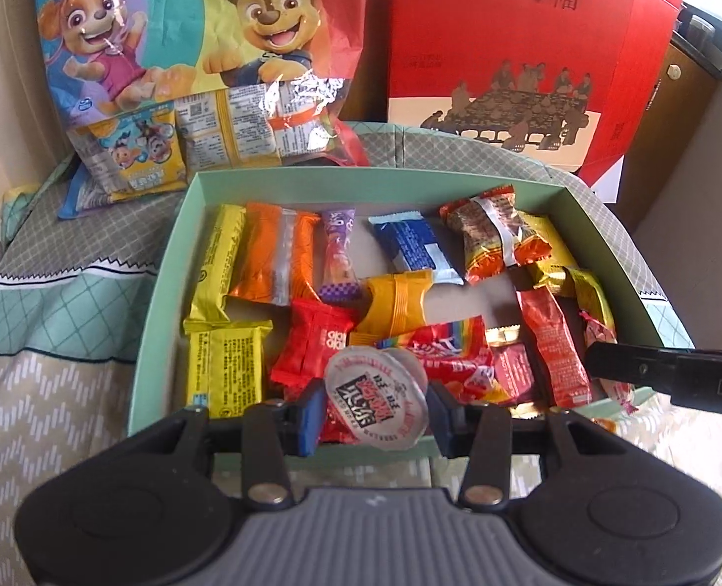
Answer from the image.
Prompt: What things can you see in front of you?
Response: I can see an open green box of colorful wrapped snacks, a small round cup with a printed lid between my gripper's jaws, a cartoon-dog bag and a red box with a picture on it.

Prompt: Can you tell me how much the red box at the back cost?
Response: No, I can't tell what the red box cost just from looking at it.

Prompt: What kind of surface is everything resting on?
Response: Things are resting on a surface covered with patterned fabric in grey, beige and teal.

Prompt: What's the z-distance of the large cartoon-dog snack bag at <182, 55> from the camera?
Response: approx. 27.7 centimeters

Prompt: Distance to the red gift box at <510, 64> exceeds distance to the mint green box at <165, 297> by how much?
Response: approx. 16.1 centimeters

